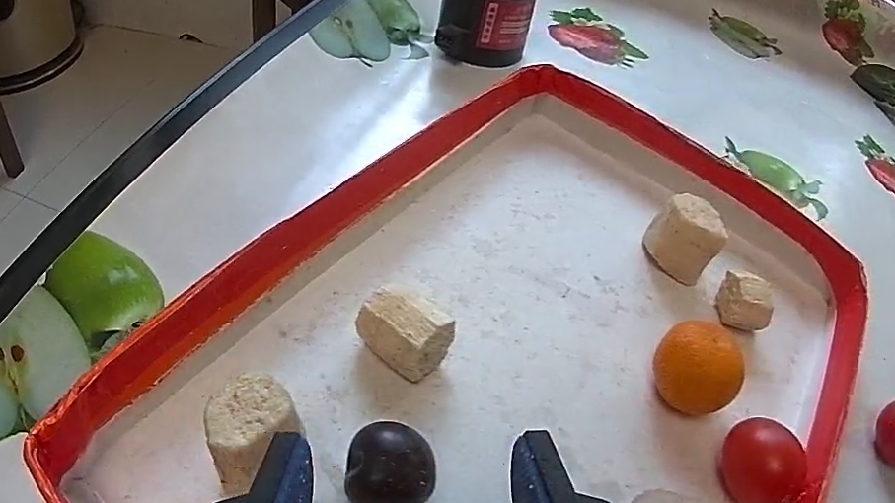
[request] If this image were mirrored top-to-bottom, would the beige crumbly block at 404,326 then be to the left or right of the glossy red tomato at 761,452?
[reply] left
[request] After a horizontal flip of the picture, which one should I tell a viewer is the rightmost, the glossy red tomato at 761,452 or the beige crumbly block at 404,326?
[reply] the beige crumbly block
